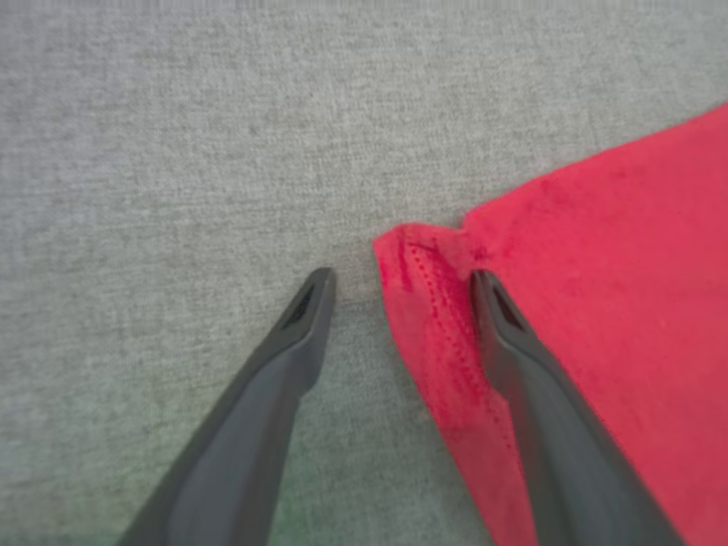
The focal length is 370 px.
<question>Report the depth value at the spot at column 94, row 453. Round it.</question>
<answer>8 centimeters or so.</answer>
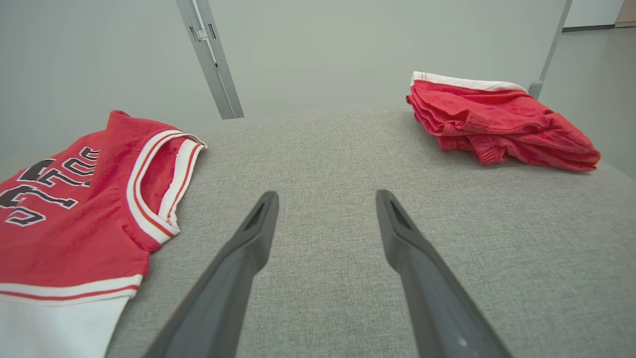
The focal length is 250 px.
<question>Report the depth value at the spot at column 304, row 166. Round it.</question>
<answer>28 centimeters or so.</answer>
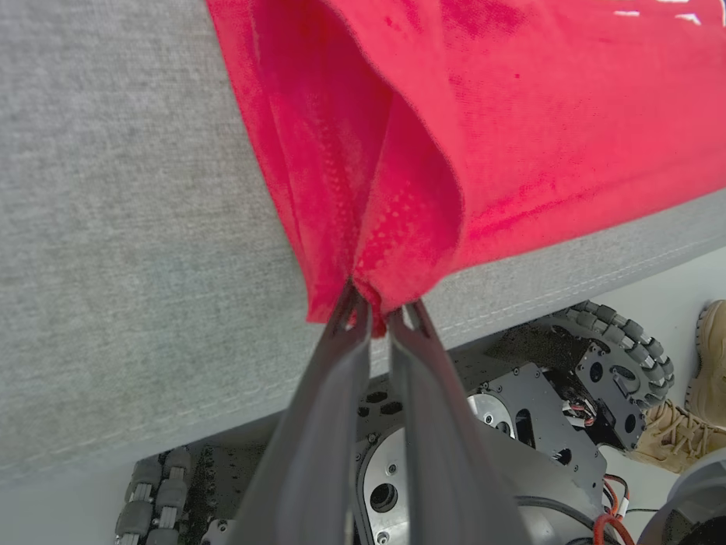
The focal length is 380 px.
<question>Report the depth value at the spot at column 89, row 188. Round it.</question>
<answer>9 centimeters or so.</answer>
